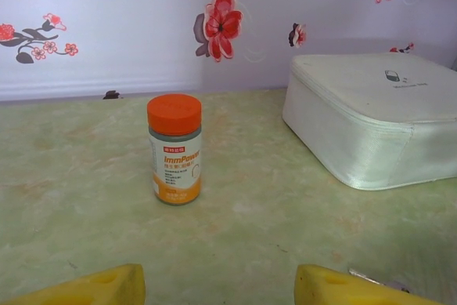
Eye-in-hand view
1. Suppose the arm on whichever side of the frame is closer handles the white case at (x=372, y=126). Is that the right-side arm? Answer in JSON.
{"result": "yes"}
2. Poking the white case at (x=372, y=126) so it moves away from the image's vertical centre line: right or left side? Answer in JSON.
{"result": "left"}
